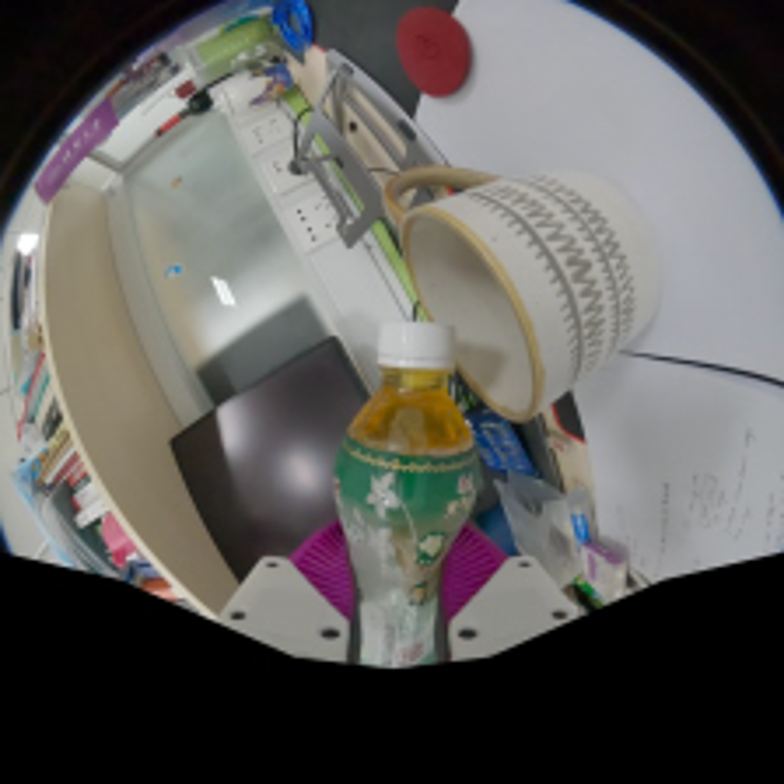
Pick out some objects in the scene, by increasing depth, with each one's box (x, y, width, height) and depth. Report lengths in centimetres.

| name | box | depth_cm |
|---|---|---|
| white patterned mug | [385, 168, 277, 256] | 6.7 |
| clear plastic bag | [497, 472, 84, 116] | 29.4 |
| black monitor | [172, 340, 196, 241] | 37.4 |
| white power strip | [287, 192, 53, 60] | 39.2 |

